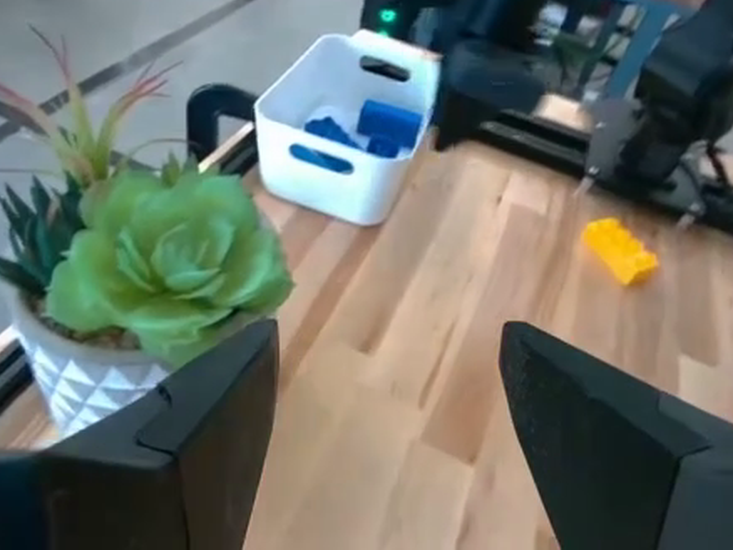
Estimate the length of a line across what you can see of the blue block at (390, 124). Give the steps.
Actual size ≈ 6.5 cm
Edges: (360, 115), (419, 133)
Apparent size = sqrt((419 - 360)^2 + (133 - 115)^2) = 62 px
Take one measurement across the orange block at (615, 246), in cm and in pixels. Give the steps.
Actual size ≈ 7.0 cm
Edges: (592, 223), (646, 277)
Apparent size = sqrt((646 - 592)^2 + (277 - 223)^2) = 76 px
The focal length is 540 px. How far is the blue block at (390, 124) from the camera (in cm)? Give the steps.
Depth = focal length * actual size / apparent size = 540 * 6.5 / 62 = 56.6 cm
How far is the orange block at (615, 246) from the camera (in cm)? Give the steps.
Depth = focal length * actual size / apparent size = 540 * 7.0 / 76 = 49.7 cm
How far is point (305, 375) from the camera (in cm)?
37.4
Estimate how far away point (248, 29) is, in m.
2.761
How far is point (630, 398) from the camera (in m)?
0.073
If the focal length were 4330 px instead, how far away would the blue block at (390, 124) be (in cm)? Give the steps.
Depth = focal length * actual size / apparent size = 4330 * 6.5 / 62 = 454.0 cm
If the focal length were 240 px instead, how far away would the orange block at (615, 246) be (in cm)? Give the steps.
Depth = focal length * actual size / apparent size = 240 * 7.0 / 76 = 22.1 cm
